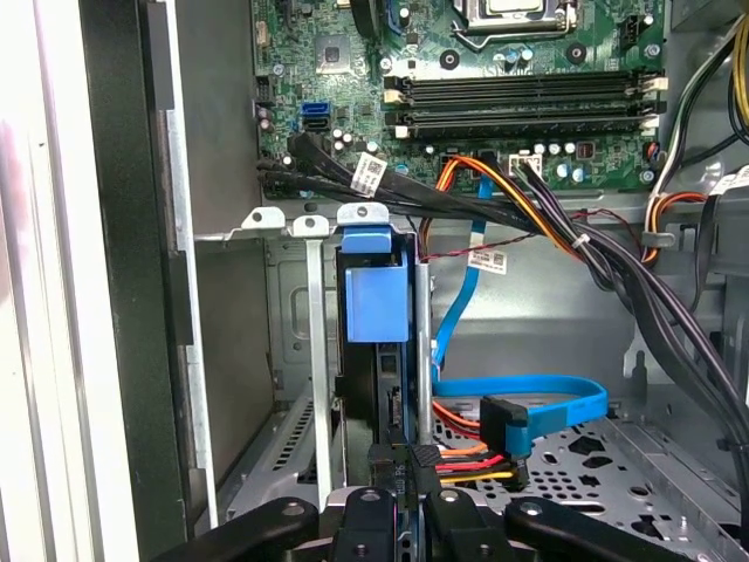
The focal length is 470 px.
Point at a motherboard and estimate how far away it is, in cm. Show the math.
Location: (552, 84)
Endpoints: (256, 95), (662, 95)
Apparent size = 662 - 256 = 406 px
Real size ≈ 23.8 cm
Distance from the camera = focal length * real size / apparent size = 470 * 23.8 / 406 = 27.6 cm
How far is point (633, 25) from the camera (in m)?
0.268
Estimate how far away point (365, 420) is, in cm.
17.2
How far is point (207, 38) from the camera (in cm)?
22.1
